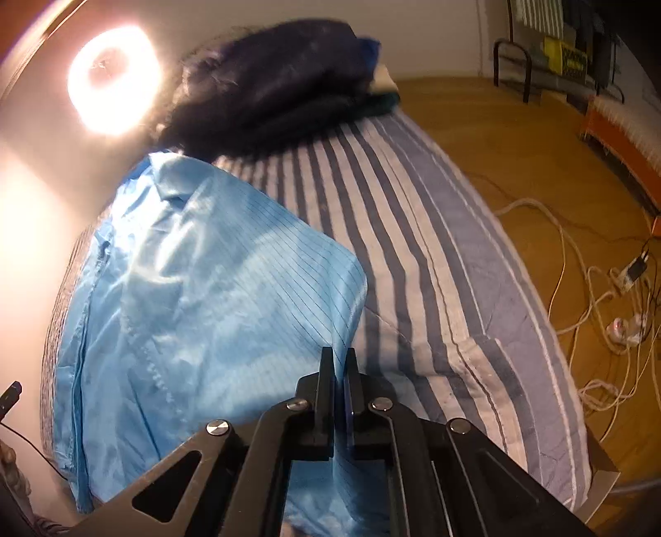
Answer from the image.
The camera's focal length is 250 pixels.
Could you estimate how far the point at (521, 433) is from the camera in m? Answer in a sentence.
Measured from the camera, the point at (521, 433) is 0.108 metres away.
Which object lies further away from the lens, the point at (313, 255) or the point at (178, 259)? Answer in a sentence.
Of the point at (313, 255) and the point at (178, 259), the camera is farther from the point at (178, 259).
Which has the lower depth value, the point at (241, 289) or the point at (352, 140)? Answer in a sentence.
Of the point at (241, 289) and the point at (352, 140), nearest the camera position is the point at (241, 289).
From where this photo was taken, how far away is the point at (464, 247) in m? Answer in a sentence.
The range from the camera to the point at (464, 247) is 0.187 metres.
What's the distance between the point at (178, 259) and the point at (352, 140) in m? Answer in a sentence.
In the real scene, the point at (178, 259) and the point at (352, 140) are separated by 0.262 metres, point to point.
